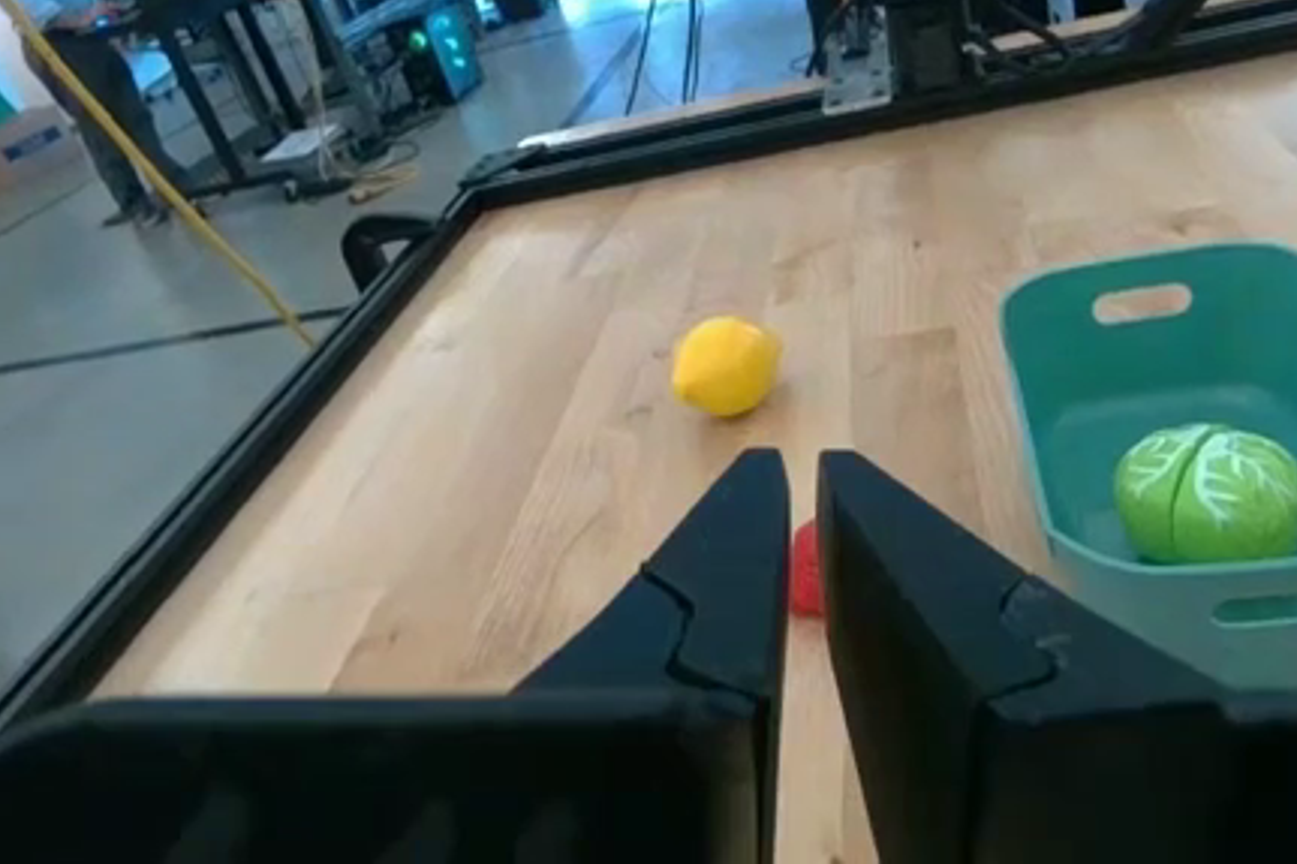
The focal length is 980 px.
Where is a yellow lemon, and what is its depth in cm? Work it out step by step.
Location: (720, 371)
Opposite edges: (676, 356), (774, 375)
Size in pixels = sqrt((774 - 676)^2 + (375 - 356)^2) = 100 px
True size: about 4.2 cm
Distance from the camera = focal length * true size / size in pixels = 980 * 4.2 / 100 = 41.2 cm
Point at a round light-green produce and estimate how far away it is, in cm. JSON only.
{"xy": [1208, 483], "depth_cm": 26.5}
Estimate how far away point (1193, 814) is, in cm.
3.9
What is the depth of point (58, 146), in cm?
545.0
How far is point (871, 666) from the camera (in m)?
0.084
